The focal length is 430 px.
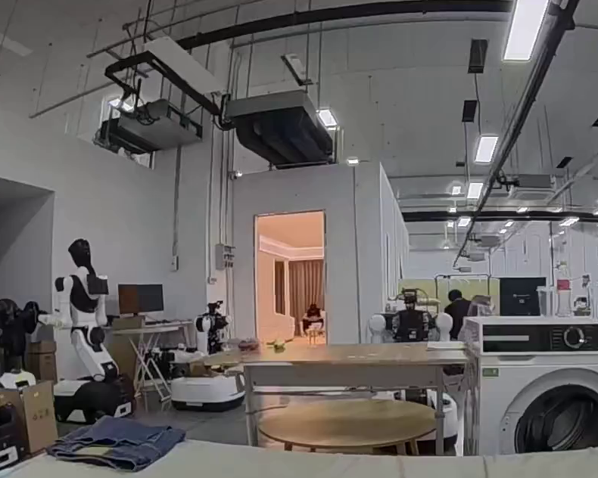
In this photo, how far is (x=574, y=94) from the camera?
23.927 feet

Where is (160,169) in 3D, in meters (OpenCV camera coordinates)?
(-2.136, -1.121, 6.535)

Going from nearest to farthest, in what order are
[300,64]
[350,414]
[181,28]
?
[350,414] → [181,28] → [300,64]

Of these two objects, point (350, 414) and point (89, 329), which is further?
point (89, 329)

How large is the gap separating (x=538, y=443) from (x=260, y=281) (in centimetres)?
643.9

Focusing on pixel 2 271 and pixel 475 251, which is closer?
pixel 2 271

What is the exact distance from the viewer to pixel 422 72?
737.1cm

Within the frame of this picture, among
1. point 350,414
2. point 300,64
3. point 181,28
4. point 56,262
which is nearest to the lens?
point 350,414

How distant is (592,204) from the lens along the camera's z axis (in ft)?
24.486

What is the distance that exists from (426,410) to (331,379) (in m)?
0.566

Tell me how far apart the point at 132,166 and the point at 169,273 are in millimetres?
1643

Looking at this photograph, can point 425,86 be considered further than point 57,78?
Yes

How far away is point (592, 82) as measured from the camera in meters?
6.745

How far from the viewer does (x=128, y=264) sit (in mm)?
5596

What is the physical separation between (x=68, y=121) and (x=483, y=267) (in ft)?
25.049

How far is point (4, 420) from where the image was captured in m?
2.149

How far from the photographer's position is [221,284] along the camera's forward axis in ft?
21.040

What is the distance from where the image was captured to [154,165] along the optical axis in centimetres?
655.7

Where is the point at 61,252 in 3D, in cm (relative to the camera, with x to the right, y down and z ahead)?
(-273.3, 1.6, 459.5)

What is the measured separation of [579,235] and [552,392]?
746.2 centimetres

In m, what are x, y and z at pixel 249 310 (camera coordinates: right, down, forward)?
(-0.775, 1.077, 6.597)

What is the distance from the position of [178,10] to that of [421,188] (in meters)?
5.890

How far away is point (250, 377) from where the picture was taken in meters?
1.569
